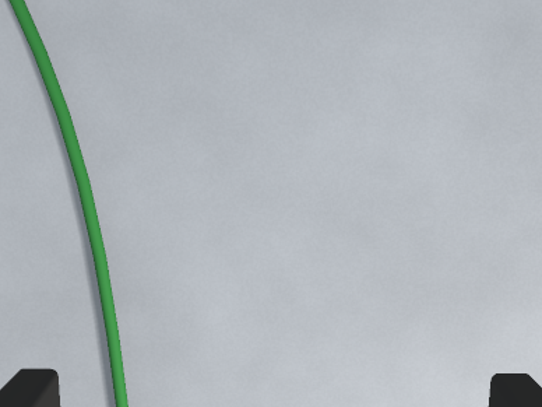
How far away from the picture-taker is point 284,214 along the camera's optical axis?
160mm

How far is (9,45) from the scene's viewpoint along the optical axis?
0.15 metres

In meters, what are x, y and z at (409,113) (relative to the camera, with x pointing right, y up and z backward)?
(0.037, 0.024, -0.153)

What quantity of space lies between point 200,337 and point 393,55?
0.10 meters

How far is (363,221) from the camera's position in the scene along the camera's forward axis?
16.0 cm

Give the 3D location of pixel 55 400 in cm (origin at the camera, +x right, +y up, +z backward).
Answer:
(-3.6, -3.3, -9.8)

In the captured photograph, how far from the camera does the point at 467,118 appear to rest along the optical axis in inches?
6.02

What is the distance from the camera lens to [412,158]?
156 mm

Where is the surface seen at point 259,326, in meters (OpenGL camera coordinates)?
(-0.003, -0.035, -0.167)

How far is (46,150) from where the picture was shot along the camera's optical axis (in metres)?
0.16

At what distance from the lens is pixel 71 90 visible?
6.04 inches

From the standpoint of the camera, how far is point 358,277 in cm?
16.3

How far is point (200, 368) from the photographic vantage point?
6.69 inches
